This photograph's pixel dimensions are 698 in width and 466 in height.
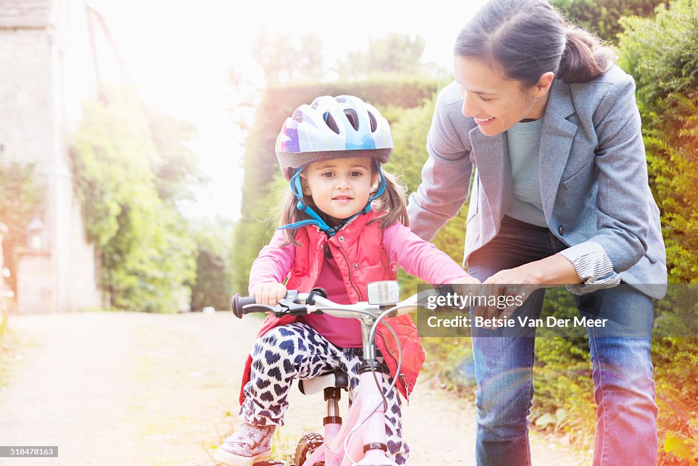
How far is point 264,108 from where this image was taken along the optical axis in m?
12.2

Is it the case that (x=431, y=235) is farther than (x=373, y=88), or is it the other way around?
(x=373, y=88)

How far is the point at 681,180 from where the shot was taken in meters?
3.42

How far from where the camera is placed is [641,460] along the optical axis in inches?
88.7

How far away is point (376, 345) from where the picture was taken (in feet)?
7.57

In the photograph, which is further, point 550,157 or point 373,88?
point 373,88

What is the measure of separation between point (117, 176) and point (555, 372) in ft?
54.7

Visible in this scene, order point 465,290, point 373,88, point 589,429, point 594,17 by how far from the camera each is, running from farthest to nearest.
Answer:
point 373,88
point 594,17
point 589,429
point 465,290

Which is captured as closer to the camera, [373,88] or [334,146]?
[334,146]

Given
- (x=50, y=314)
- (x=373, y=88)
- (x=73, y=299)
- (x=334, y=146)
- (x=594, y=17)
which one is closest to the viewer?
(x=334, y=146)

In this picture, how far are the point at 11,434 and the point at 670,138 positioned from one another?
5.09m

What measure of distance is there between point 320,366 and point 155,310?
2140 cm

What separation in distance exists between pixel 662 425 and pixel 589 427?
0.75m

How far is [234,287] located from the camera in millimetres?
14594

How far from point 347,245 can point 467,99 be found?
0.66m

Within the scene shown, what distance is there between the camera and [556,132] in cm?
234

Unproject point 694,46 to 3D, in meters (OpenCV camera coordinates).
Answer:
(1.63, -0.88, 3.43)

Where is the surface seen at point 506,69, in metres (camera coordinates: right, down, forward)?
(0.47, -0.49, 2.18)

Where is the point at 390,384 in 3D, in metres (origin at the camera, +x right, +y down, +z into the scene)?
(0.13, 0.47, 2.26)

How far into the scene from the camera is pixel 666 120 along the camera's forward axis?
3689 mm

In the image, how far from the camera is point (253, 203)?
12.2m

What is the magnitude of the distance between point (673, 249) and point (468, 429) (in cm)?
237

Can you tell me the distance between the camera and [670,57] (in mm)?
3580
